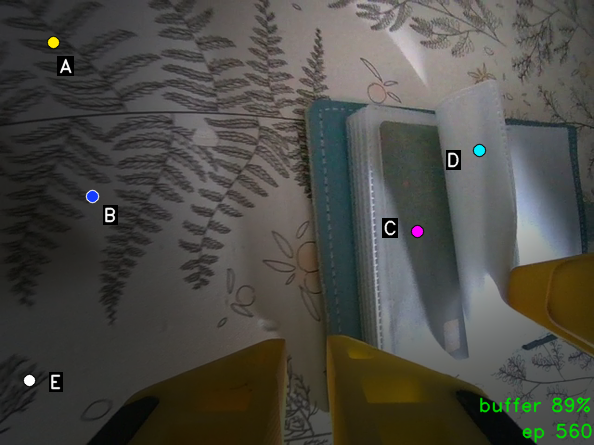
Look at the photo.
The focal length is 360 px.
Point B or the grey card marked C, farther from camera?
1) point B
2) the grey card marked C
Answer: 2)
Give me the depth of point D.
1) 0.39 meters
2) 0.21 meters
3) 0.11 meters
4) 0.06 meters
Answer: 3)
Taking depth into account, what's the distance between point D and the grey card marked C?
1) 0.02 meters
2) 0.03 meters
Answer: 2)
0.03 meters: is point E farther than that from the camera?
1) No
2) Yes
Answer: 2)
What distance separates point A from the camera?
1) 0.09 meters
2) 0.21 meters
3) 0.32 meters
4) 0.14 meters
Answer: 1)
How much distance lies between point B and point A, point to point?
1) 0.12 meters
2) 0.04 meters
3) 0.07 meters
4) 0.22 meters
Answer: 2)
